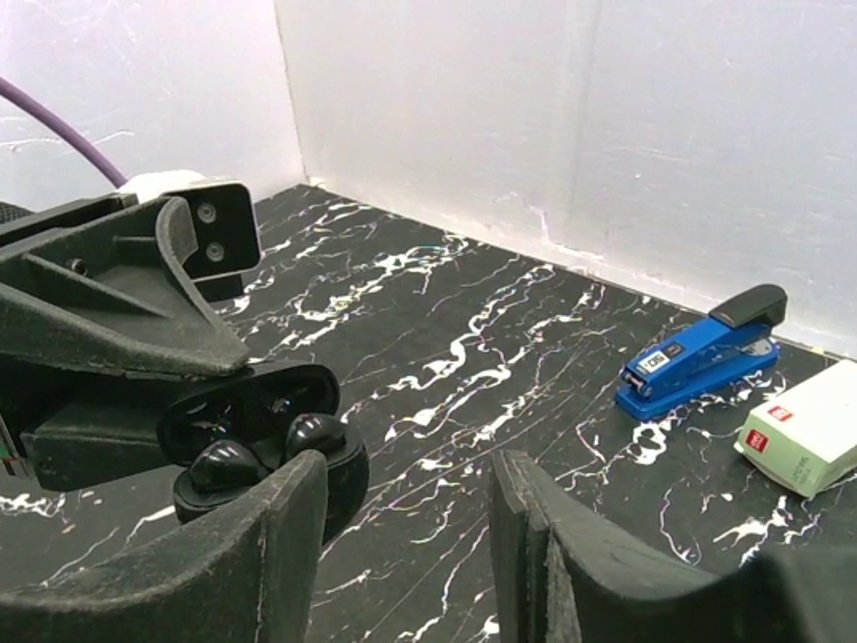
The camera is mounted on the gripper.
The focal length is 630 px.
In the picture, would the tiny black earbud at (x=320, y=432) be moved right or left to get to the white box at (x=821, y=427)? Right.
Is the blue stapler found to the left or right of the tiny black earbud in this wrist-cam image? Right.
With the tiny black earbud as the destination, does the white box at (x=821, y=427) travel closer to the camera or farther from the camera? Closer.
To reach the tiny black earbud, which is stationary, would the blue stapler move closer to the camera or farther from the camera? Closer.
